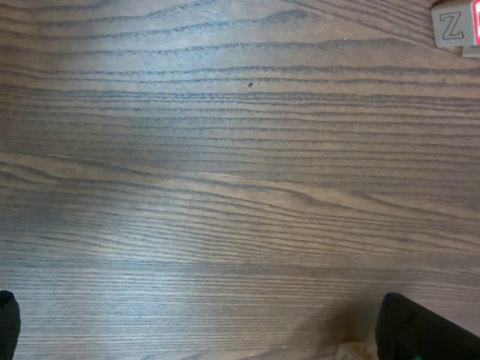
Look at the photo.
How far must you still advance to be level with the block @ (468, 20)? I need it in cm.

18.6

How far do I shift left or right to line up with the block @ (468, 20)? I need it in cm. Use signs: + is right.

+18.7

